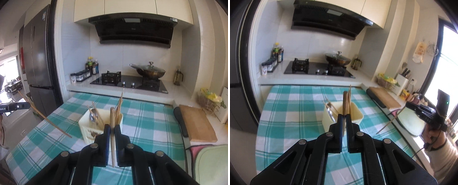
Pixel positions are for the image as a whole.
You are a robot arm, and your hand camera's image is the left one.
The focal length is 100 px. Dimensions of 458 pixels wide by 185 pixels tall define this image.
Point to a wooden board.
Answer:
(197, 123)

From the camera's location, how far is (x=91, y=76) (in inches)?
47.52

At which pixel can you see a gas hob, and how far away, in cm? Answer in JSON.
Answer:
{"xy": [128, 83], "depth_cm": 94.9}

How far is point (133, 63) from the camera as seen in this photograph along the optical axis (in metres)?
1.22

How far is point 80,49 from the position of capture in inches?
42.55

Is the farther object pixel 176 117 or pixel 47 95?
pixel 47 95

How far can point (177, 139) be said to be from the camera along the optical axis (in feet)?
1.24

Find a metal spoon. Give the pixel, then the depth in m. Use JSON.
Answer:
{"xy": [92, 116], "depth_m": 0.422}

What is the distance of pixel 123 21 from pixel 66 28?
60.8 centimetres

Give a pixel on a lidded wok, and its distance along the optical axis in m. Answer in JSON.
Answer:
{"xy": [150, 71], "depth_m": 0.807}

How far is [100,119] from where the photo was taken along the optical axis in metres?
0.43

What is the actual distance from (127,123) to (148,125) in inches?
4.74

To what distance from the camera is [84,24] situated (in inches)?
38.60

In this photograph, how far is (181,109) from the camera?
1.612 feet

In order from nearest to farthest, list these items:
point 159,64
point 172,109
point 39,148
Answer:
point 39,148, point 172,109, point 159,64

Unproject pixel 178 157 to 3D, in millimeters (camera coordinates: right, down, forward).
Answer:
(297, 280, 280)

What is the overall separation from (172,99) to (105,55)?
1022 millimetres

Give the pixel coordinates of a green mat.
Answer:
[214,165]

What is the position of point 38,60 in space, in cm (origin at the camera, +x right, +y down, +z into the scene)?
(-91.1, -41.6, 85.9)

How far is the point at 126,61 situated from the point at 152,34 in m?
0.51

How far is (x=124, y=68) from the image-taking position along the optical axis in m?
1.28

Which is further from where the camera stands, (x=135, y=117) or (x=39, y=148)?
(x=135, y=117)
